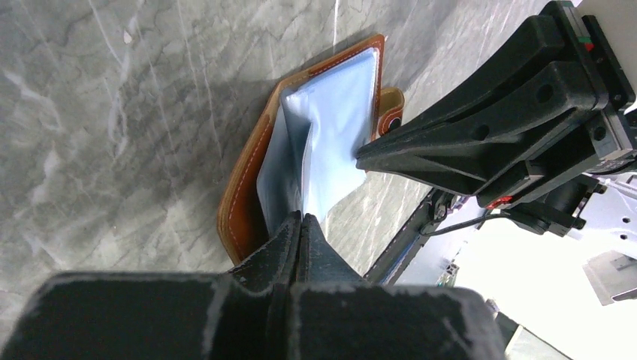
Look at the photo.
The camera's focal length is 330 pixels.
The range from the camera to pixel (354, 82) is 0.183 metres.
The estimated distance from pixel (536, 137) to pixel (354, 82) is 0.095 metres.
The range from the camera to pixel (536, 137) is 0.154 metres.
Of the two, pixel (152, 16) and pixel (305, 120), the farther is pixel (305, 120).
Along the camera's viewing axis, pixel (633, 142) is 0.128 metres out.
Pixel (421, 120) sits 0.192 metres from the camera.
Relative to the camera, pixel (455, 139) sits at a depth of 0.173 metres.
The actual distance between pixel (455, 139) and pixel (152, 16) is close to 0.148 metres.
